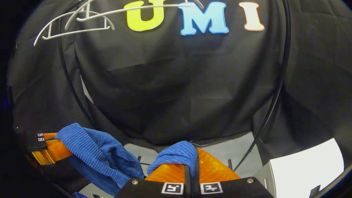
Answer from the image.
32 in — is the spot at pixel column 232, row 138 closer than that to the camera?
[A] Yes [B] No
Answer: B
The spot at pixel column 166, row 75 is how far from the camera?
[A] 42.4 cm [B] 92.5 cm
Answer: B
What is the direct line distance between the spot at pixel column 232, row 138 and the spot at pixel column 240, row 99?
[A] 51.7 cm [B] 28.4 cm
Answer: A
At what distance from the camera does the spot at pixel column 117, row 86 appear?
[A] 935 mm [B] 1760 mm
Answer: A
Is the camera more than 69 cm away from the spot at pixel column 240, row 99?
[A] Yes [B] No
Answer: A
